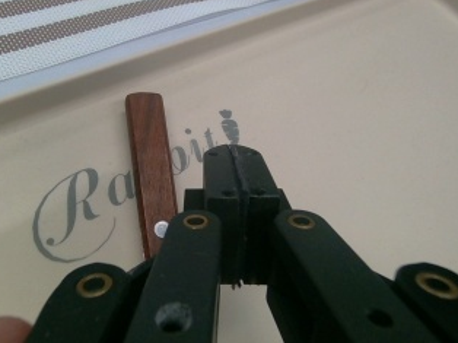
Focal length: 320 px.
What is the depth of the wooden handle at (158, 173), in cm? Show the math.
Real size ≈ 1.4 cm
Edge pixels: (135, 176), (171, 172)
Size in pixels = √((171 - 135)² + (176 - 172)²) = 36 px
Distance = focal length · real size / size in pixels = 320 · 1.4 / 36 = 12.4 cm
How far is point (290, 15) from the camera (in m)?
0.20
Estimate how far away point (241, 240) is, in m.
0.08
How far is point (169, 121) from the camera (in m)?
0.15
